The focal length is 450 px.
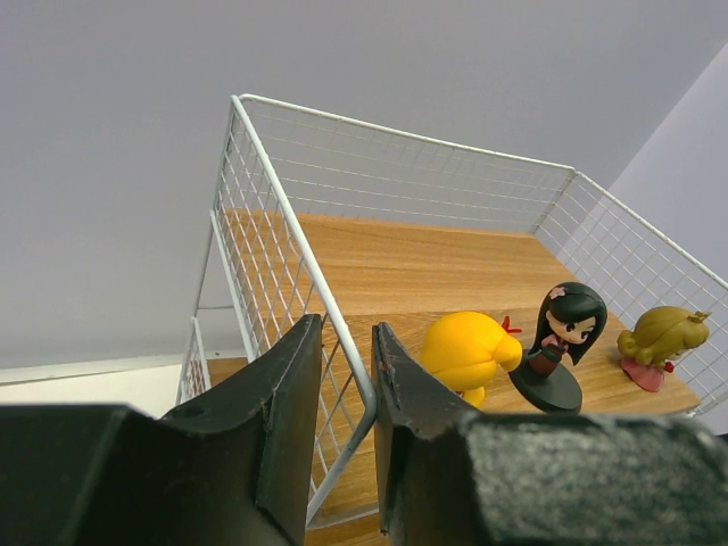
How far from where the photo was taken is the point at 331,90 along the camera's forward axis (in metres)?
0.47

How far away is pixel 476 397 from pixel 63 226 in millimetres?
464

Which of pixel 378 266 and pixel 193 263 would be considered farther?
pixel 193 263

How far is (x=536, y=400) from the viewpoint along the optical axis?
239 millimetres

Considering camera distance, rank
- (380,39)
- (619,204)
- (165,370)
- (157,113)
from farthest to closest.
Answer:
(165,370), (380,39), (157,113), (619,204)

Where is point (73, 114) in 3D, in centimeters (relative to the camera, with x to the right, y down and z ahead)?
(-25.5, -14.5, 39.1)

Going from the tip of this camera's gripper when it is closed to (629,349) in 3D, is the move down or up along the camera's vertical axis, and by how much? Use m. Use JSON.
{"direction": "down", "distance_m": 0.030}

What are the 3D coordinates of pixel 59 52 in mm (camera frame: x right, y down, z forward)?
(-243, -181, 356)

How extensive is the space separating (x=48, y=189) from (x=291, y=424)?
46.9cm

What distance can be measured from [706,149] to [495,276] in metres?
0.63

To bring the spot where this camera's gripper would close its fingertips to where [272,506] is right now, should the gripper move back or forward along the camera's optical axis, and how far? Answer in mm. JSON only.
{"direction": "back", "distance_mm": 83}

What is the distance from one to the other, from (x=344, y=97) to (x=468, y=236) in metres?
0.23

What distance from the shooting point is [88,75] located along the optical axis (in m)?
0.38

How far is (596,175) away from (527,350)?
659mm

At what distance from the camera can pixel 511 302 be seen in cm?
31.2

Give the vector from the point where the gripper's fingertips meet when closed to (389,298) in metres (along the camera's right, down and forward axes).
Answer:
(0.021, -0.005, 0.114)

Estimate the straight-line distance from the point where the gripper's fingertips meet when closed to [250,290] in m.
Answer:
0.09

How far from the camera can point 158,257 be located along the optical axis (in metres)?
0.54

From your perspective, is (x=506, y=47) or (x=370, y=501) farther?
(x=506, y=47)

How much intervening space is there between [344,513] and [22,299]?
0.52 metres

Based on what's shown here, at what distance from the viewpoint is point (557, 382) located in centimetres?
25.5

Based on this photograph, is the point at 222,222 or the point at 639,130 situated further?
the point at 639,130

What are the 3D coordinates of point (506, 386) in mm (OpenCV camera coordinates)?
(79, 59, 243)

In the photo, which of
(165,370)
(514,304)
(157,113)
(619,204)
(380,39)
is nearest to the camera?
(514,304)

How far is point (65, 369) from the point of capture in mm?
583

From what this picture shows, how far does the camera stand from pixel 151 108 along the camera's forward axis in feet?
1.36

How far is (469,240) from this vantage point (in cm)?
36.1
